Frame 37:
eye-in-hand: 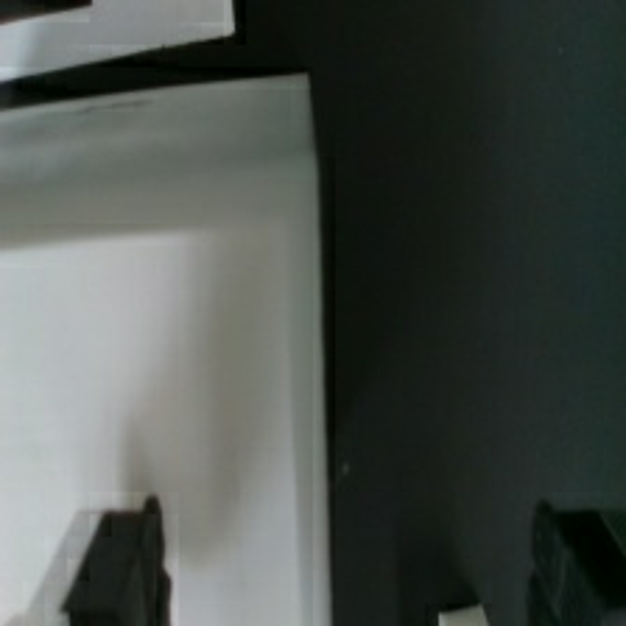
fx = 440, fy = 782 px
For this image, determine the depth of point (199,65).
Roughly 16.5 centimetres.
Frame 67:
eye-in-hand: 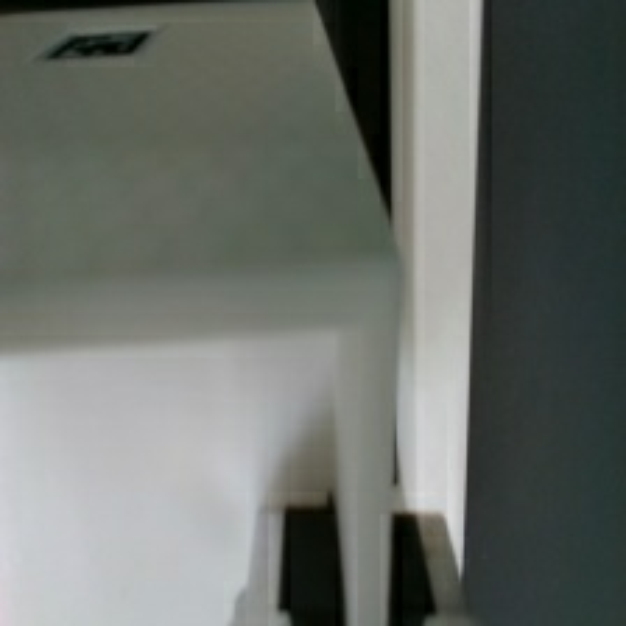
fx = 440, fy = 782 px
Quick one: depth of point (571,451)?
It's about 21.7 centimetres away.
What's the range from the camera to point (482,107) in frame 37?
Close to 17.2 centimetres.
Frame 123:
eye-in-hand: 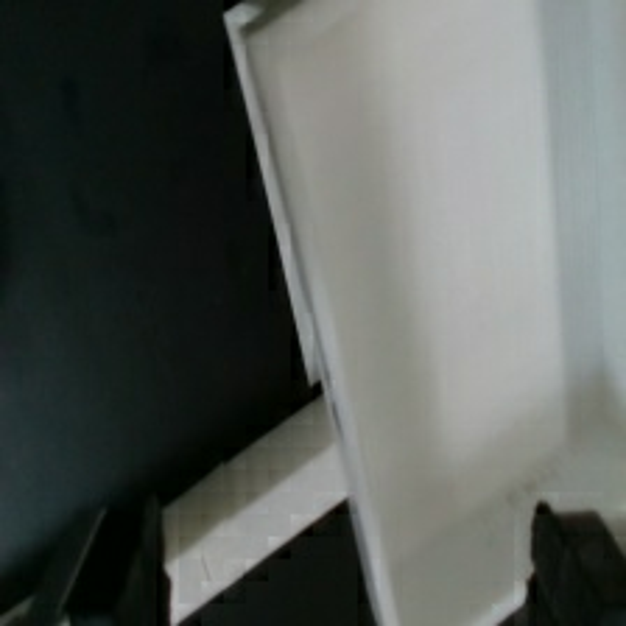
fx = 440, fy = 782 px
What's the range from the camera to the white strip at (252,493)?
Approximately 21.7 centimetres.
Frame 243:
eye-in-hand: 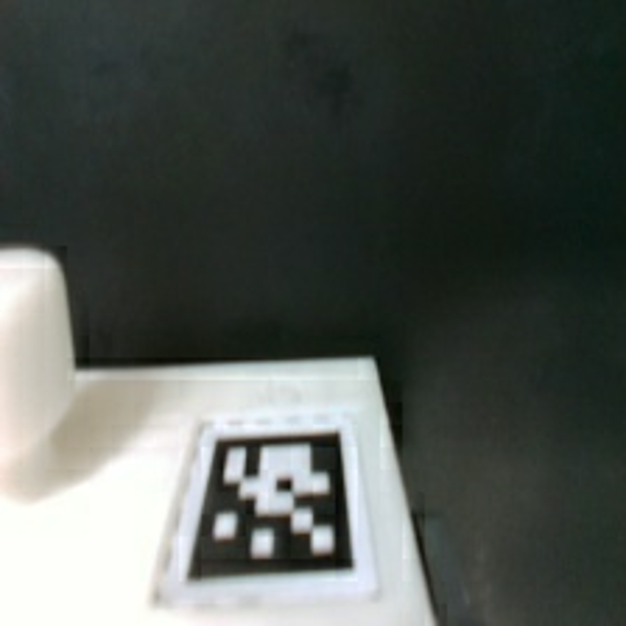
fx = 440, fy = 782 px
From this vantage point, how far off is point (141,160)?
It's roughly 8.7 centimetres from the lens.
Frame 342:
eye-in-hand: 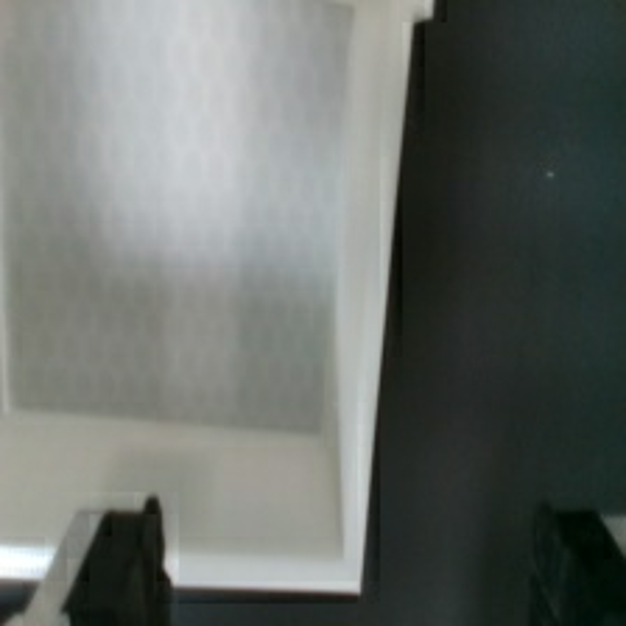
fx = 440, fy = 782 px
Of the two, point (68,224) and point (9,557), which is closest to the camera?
I'd say point (9,557).
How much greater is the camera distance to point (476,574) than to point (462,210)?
2.3 centimetres more distance.
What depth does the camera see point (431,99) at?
Around 13.7 centimetres.
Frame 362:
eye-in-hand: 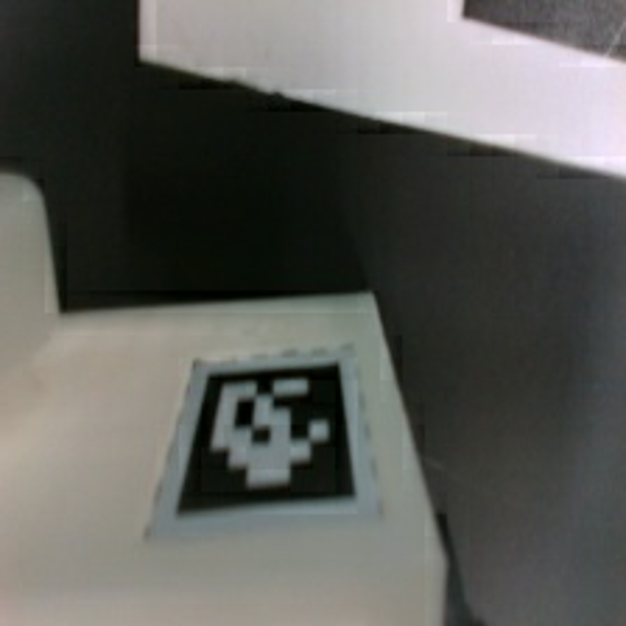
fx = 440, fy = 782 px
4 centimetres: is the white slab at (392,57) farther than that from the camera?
Yes
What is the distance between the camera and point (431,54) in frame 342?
Looks like 13.5 centimetres.
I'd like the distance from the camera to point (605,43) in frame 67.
I'd say 16.7 centimetres.
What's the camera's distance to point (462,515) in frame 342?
Depth: 16.2 centimetres.
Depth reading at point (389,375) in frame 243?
Looks like 9.4 centimetres.
